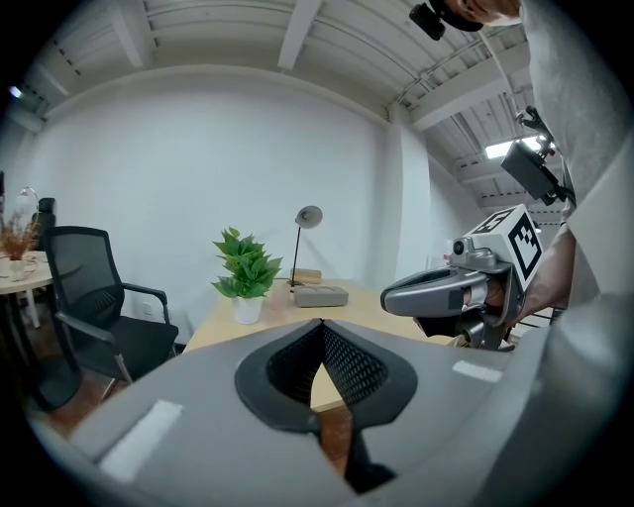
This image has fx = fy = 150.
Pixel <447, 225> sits 2.02 m from the camera.
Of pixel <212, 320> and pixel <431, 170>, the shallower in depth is pixel <212, 320>.
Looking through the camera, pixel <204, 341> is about 0.28 m away.
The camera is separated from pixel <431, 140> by 1.77 m.
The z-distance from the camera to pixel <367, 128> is 1.35 m.
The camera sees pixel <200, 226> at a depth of 0.88 m.
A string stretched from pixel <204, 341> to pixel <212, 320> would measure 0.11 m.
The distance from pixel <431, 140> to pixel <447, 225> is 1.45 m.
